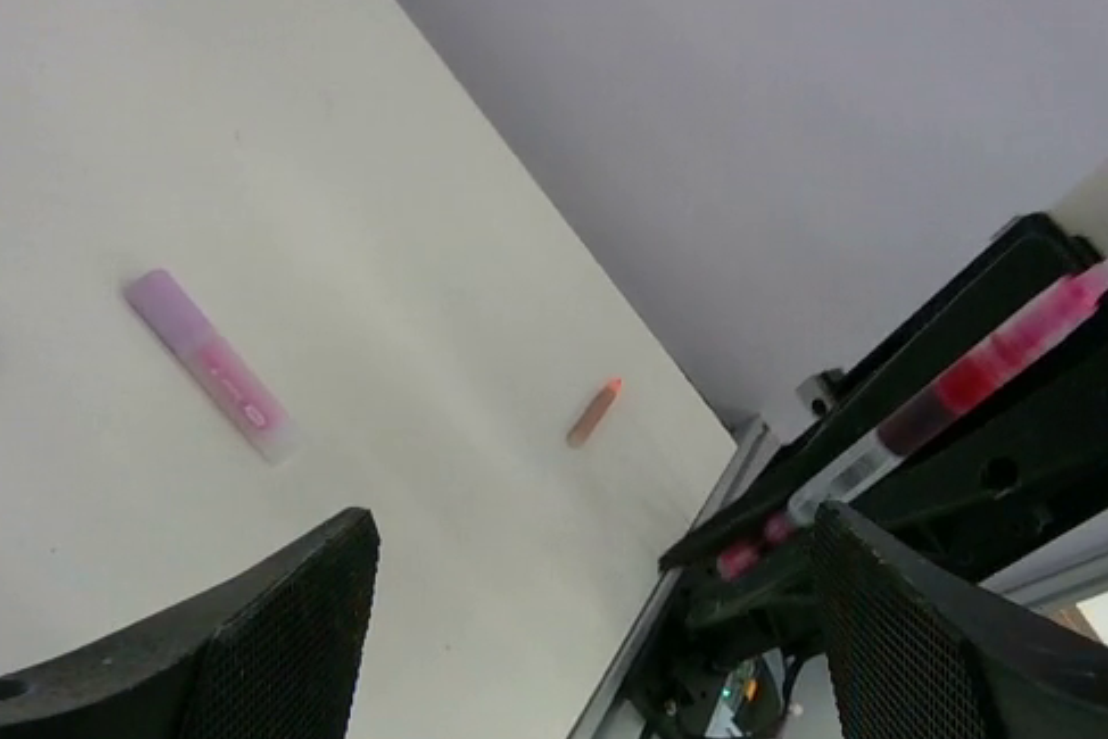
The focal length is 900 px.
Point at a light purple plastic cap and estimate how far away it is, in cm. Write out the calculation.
Position in the image: (158, 296)
Edge pixels: (141, 278), (198, 346)
Span in pixels = sqrt((198 - 141)^2 + (346 - 278)^2) = 89 px
Actual span ≈ 4.5 cm
Depth = focal length * actual span / span in pixels = 900 * 4.5 / 89 = 45.5 cm
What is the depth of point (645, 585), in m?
0.654
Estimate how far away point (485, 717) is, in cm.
49.6
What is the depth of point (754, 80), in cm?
77.9
